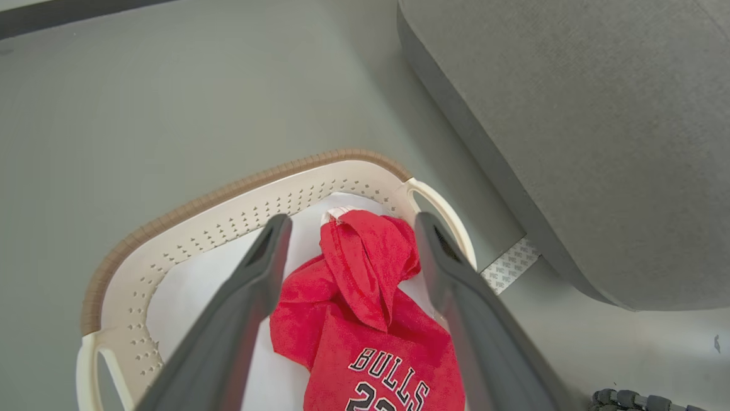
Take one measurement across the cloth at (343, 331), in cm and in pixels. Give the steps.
True span ≈ 13.4 cm
Edges: (282, 354), (417, 305)
Span in the image = √((417 − 282)² + (354 − 305)²) = 144 px
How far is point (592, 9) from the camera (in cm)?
26.6
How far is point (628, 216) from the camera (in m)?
0.306
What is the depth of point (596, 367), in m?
0.440
